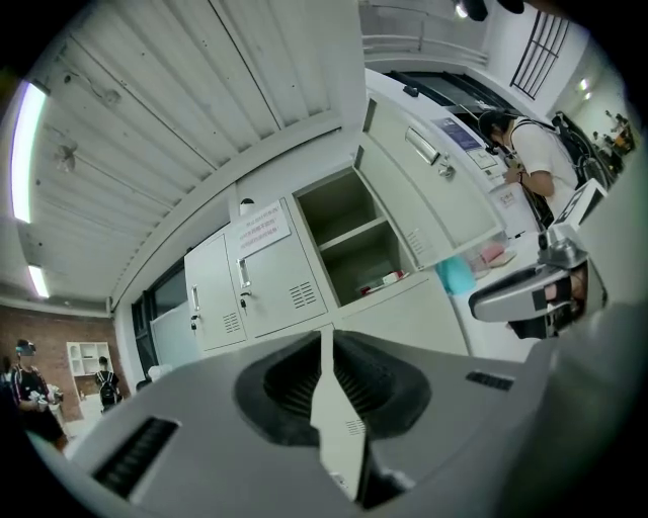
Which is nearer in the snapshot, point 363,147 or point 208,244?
point 363,147

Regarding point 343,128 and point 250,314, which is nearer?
point 250,314

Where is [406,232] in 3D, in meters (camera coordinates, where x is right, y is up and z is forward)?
(0.226, 0.074, 0.396)

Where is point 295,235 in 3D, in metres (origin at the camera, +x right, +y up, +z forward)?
(-0.098, 0.075, 0.481)

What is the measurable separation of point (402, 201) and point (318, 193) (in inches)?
12.89

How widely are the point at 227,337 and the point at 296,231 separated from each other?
17.73 inches

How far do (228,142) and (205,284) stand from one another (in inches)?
50.73

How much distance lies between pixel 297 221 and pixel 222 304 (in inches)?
16.02

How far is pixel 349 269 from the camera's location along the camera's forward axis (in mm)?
836

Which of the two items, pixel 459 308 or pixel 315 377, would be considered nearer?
pixel 315 377

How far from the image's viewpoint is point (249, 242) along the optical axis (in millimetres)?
507

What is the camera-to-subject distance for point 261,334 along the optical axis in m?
0.43

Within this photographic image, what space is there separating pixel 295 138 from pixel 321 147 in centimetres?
24.1

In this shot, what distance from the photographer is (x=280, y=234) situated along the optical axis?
1.603 feet

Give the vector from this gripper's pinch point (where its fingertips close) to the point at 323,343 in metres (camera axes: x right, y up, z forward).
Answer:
(-0.014, -0.183, 0.282)

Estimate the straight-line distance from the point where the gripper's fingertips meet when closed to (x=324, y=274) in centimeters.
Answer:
32.7

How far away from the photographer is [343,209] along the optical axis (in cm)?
75.8

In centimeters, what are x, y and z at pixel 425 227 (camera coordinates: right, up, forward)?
(23.0, 7.3, 31.2)

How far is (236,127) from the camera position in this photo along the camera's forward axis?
939mm

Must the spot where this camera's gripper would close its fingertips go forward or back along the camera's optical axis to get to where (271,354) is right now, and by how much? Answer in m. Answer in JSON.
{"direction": "back", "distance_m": 0.047}

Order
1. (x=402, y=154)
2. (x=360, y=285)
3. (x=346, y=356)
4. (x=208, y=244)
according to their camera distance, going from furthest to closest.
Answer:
(x=360, y=285) → (x=208, y=244) → (x=402, y=154) → (x=346, y=356)

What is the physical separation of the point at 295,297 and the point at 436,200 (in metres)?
0.43

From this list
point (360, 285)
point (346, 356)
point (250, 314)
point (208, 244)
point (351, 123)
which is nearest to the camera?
point (346, 356)

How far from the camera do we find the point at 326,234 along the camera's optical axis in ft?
2.82

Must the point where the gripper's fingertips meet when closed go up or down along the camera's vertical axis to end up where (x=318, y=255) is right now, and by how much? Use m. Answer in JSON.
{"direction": "up", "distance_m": 0.063}

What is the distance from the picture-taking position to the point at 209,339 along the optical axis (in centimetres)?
46.8

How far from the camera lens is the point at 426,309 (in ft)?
1.16
